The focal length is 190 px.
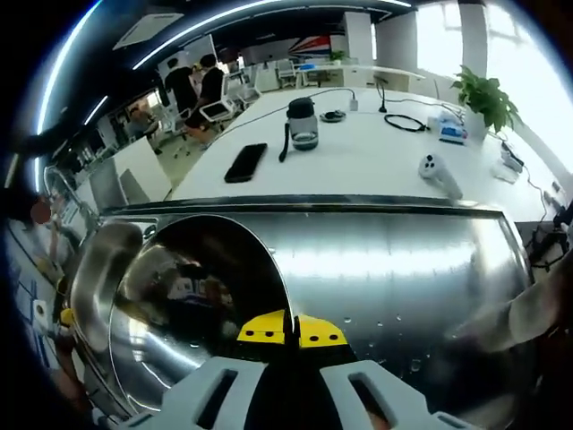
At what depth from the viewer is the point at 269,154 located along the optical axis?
0.481m

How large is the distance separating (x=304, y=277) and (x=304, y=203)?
0.108 meters

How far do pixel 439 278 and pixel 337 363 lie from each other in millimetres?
194

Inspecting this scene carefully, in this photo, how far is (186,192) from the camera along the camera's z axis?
436 mm

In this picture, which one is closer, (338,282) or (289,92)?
(338,282)

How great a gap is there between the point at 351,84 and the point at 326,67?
52.5cm

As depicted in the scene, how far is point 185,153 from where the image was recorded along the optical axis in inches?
100.45

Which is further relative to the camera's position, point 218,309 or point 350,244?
point 350,244

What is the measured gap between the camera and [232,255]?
0.155 m

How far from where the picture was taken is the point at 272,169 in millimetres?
432

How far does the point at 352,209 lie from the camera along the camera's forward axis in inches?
10.15

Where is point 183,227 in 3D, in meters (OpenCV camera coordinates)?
(-0.107, 0.006, 0.158)

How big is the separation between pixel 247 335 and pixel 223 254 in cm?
9.4

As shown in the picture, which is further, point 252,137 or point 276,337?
point 252,137

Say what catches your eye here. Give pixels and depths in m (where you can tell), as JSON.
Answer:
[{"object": "white table", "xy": [376, 161], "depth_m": 0.405}, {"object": "phone", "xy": [243, 161], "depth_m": 0.462}, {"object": "steel drainboard", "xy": [403, 269], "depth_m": 0.192}, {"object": "steel bowl", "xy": [179, 305], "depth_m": 0.152}, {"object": "jar", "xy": [303, 124], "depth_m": 0.417}, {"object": "plant", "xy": [488, 98]}]

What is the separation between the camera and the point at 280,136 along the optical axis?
549mm

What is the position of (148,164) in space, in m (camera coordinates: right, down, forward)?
(-1.560, -0.594, 1.481)

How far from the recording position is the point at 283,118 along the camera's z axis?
25.93 inches
